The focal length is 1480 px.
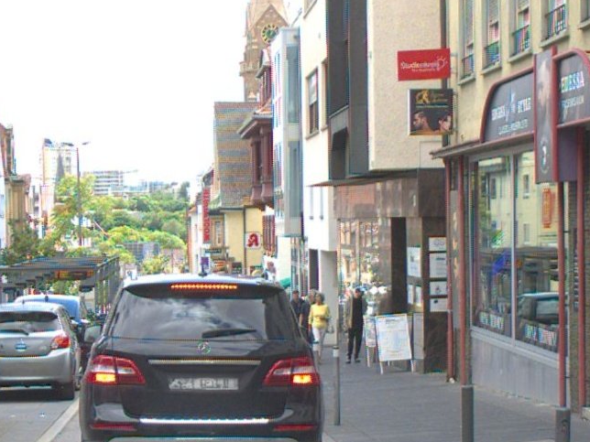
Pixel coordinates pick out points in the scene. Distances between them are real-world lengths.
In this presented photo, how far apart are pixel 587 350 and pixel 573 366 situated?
92cm

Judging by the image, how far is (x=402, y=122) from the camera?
27.8m

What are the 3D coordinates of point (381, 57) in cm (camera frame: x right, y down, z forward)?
(159, -289, 2780)

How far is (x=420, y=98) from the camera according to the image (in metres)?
23.9

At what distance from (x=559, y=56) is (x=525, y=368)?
16.5ft

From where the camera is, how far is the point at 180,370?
35.6ft

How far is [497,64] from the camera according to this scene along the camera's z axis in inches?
851

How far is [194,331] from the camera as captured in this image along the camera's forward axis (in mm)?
10919

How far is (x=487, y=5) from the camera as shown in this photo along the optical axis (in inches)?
869

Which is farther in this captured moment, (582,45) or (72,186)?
(72,186)

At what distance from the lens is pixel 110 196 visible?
214ft

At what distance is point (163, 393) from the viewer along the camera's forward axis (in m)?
10.8

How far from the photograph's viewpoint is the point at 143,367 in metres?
10.8

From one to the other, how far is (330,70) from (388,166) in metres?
4.87

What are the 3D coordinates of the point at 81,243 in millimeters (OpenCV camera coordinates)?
(-9116, 927, 62915)

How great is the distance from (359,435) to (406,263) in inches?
592

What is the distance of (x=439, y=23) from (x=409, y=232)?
5.43 meters

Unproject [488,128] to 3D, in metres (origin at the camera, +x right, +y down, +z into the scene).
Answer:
(2.63, -1.19, 20.51)

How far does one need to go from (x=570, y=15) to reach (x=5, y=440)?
7.97 metres
